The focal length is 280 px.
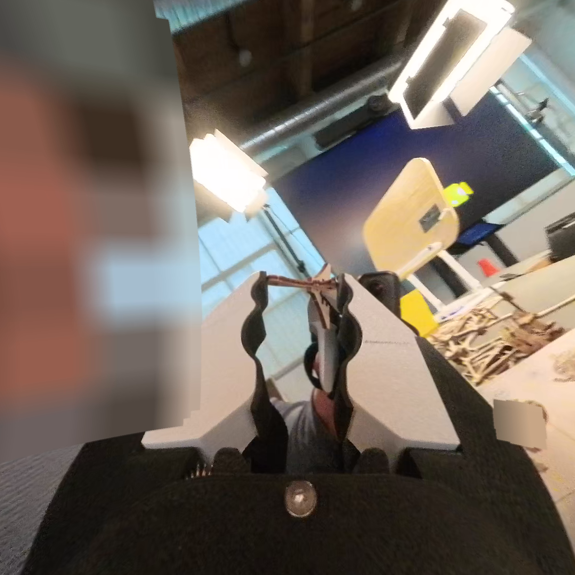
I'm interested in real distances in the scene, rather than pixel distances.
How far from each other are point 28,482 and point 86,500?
206 millimetres

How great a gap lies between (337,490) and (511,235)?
13.767 ft

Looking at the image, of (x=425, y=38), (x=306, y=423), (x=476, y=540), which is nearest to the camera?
(x=476, y=540)

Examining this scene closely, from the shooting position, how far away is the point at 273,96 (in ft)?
10.753

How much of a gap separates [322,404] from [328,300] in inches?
4.99

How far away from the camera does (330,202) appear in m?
1.856

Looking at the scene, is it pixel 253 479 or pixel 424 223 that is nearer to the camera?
pixel 253 479

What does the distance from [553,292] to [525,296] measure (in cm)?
7.2

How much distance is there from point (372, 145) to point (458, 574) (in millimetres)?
2211

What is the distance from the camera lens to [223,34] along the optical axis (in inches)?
100.56

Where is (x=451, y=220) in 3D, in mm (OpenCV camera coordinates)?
(367, -147, 613)

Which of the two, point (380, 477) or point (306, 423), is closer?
point (380, 477)

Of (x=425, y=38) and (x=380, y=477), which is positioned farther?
(x=425, y=38)

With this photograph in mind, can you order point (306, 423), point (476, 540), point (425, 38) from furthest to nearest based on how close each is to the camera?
point (425, 38) → point (306, 423) → point (476, 540)

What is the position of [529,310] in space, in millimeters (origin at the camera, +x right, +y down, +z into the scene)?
(333, 33, 361)

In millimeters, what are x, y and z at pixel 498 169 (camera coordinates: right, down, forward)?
(1409, -777, 1829)

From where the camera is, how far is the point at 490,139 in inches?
74.17

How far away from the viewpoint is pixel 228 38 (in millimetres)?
2606

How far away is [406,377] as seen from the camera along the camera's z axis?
7.5 cm

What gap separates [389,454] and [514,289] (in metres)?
0.631

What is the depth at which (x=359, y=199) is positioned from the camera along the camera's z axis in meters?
1.849

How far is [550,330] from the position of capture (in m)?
0.210

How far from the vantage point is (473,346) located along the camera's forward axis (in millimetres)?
293
